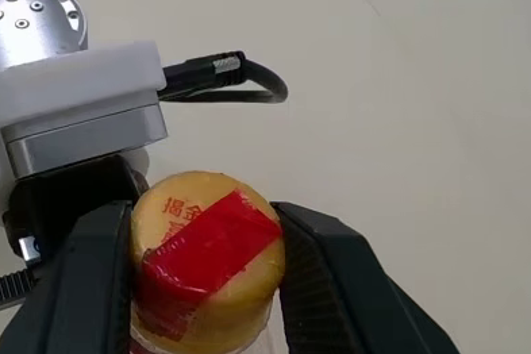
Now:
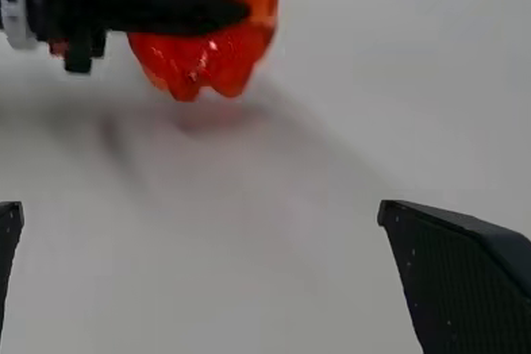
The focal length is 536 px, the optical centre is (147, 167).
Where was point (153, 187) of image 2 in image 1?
hidden
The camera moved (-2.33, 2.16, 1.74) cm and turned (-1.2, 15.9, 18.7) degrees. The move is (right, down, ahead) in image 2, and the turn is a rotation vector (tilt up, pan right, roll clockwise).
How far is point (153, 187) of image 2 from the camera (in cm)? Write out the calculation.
Match in image 1: hidden, so can't triangulate
Depth ~ 27.9 cm
